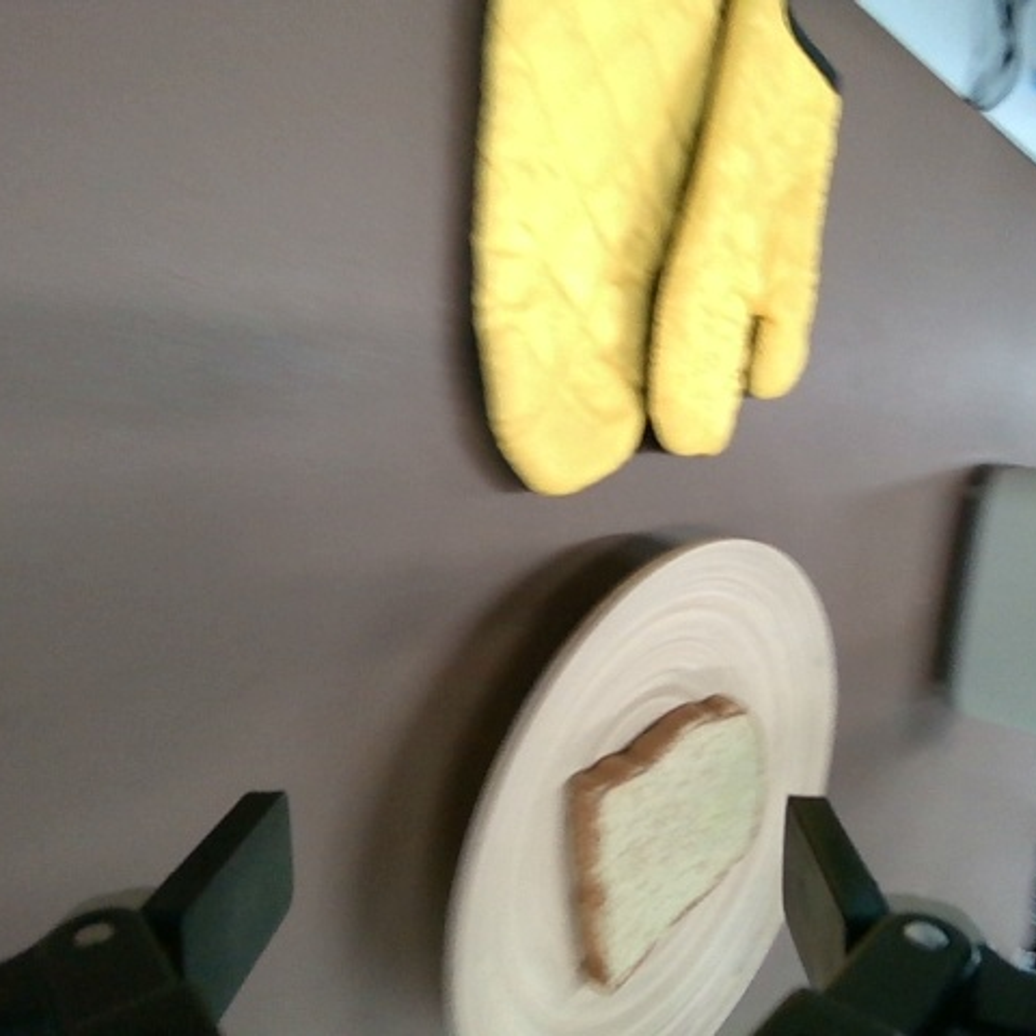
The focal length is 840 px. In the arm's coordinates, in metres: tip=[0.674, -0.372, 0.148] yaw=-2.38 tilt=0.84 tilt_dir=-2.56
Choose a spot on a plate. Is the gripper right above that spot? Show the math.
Plate: at (756, 626)
Spot straight below the gripper: (199, 659)
Gap right in the picture ~ 0.269 m
Gap up in the picture ~ -0.053 m (measured in the arm's xy plane; from this camera angle, the point appears above the landing spot)
Picture right, in the arm's axes = (cos(yaw), sin(yaw)) = (cos(-2.38), sin(-2.38)) = (-0.724, -0.690)
Picture up, in the arm's axes = (-sin(yaw), cos(yaw)) = (0.690, -0.724)
Move = gap right * picture right + gap up * picture up = 0.269 * (-0.724, -0.690) + (-0.053) * (0.690, -0.724) = (-0.231, -0.147) m
Target = tip + move = (0.674, -0.372) + (-0.231, -0.147) = (0.443, -0.519) m
Length of the move = sqrt((-0.231)**2 + (-0.147)**2) = 0.274 m
Lined up (within 0.02 m)? 0.274 >= 0.02, so no
